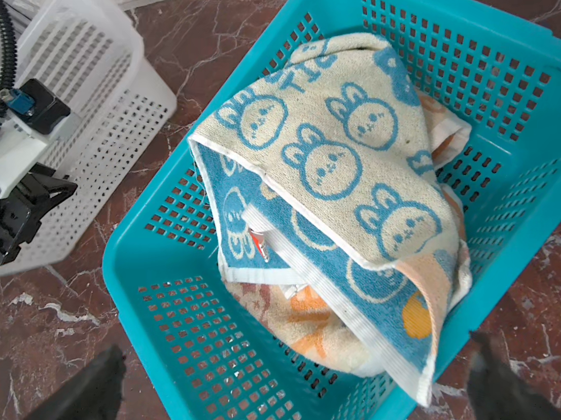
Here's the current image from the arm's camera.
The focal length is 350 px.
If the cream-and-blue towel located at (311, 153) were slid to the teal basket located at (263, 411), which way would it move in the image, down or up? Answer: Down
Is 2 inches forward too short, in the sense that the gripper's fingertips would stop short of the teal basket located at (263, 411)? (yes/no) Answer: Yes
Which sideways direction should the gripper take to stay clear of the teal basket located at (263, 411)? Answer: Right
